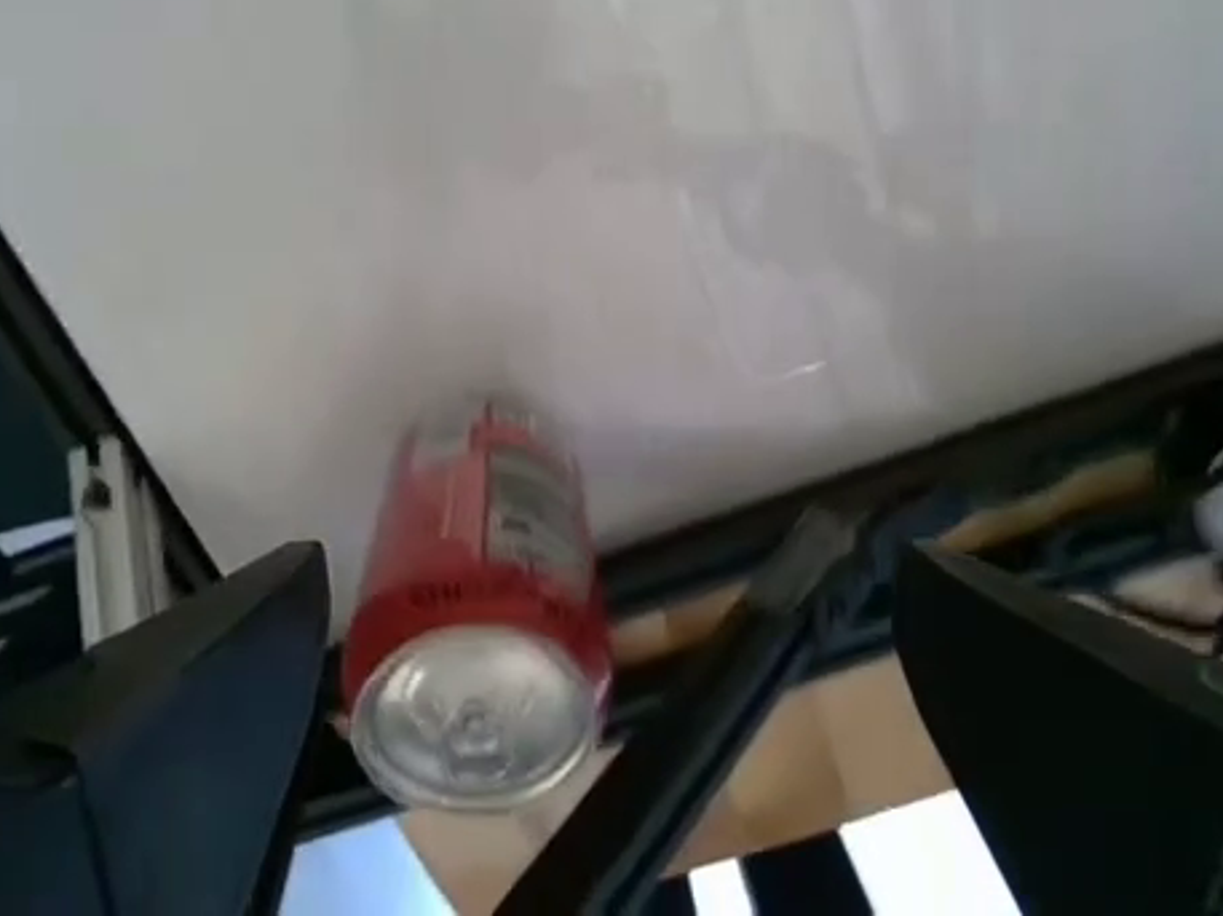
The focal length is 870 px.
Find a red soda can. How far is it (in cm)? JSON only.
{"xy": [475, 662], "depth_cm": 19.6}
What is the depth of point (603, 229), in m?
0.280
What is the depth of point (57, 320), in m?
0.280
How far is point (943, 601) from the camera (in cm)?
9.7
